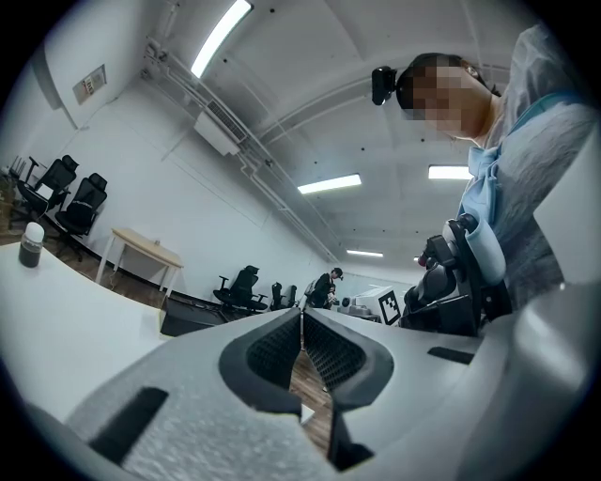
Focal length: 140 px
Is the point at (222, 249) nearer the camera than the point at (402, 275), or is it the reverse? the point at (222, 249)
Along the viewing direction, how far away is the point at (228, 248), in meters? 3.01m
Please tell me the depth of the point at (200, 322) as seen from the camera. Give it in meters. 0.38m
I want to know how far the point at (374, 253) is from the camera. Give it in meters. 4.32m
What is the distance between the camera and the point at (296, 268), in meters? 4.81m
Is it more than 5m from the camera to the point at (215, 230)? no
